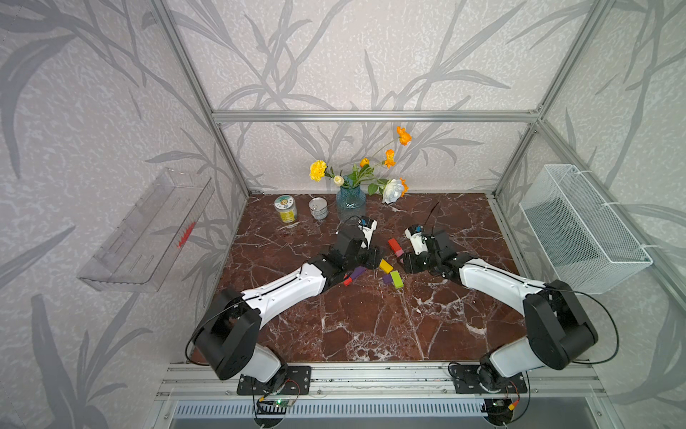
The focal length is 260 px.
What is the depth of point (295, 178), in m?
1.216
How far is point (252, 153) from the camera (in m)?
1.102
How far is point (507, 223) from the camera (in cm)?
117.6
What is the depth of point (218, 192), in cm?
104.8
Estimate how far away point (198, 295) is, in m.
0.917
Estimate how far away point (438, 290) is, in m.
0.931
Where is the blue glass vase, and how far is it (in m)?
(351, 202), 1.037 m
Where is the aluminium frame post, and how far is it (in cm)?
(230, 157), 108.0 cm
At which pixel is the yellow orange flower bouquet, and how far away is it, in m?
(392, 190), 0.851 m
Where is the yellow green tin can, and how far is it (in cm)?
(286, 205), 107.0 cm
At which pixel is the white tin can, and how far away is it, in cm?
(318, 205), 110.7 cm
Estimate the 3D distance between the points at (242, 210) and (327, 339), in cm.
73.0
